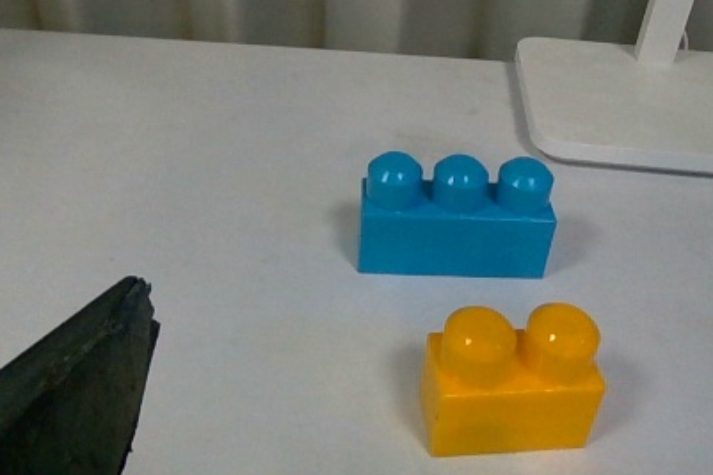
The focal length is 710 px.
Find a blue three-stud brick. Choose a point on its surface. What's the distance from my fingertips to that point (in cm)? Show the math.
Where the fingertips would meet: at (444, 302), depth ≈ 10.2 cm
Blue three-stud brick: at (454, 225), depth ≈ 35.4 cm
Forward = object depth - fingertip depth = 35.4 - 10.2 = 25.2 cm
Right of the fingertips ≈ 3.0 cm
Down from the fingertips ≈ 0.7 cm
Straight-line distance = √(forward² + right² + down²) = √(25.2² + 3.0² + 0.7²) = 25.4 cm
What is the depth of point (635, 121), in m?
0.489
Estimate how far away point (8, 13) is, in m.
0.689
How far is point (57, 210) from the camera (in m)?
0.405
